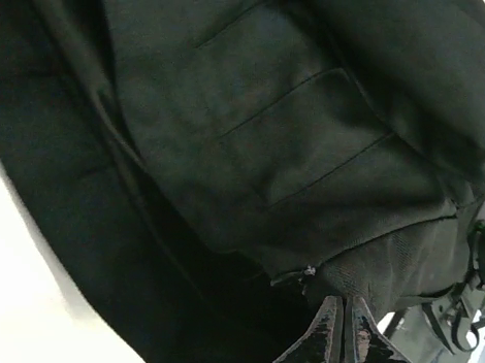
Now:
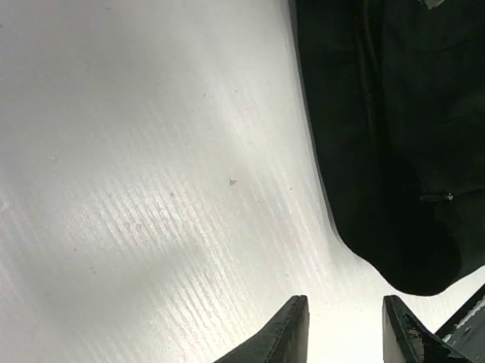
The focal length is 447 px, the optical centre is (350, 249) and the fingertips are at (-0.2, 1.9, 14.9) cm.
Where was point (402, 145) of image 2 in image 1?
[226, 245]
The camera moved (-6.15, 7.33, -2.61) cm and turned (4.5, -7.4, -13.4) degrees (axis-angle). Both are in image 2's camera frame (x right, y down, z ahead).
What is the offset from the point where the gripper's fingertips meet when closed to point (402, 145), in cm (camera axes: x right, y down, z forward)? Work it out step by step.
Match in image 1: (226, 245)
Lens distortion: small
Corrected for the turn = (226, 245) rotated by (-4.5, 7.4, 13.4) degrees = (286, 258)
Shift in x = 286 - 402 = -116 px
Pixels from centre = 286 - 350 = -64 px
Depth = (focal length * move right - pixels from centre * move ahead) / shift = (447 * (-6.15) - (-64) * (-2.61)) / (-116) = (-2749.05 - 167.04) / (-116) = -2916.09 / (-116) = 25.1 cm
Right of the camera = (x - centre x) * depth / focal length = (402 - 350) * 25.1 / 447 = 2.9 cm
Down from the camera = (y - centre y) * depth / focal length = (145 - 249) * 25.1 / 447 = -5.8 cm
Offset = (right, down, depth) - fingertips = (2.9, -5.8, 25.1) - (-0.2, 1.9, 14.9) = (3.1, -7.7, 10.2) cm
Between the fingers? no
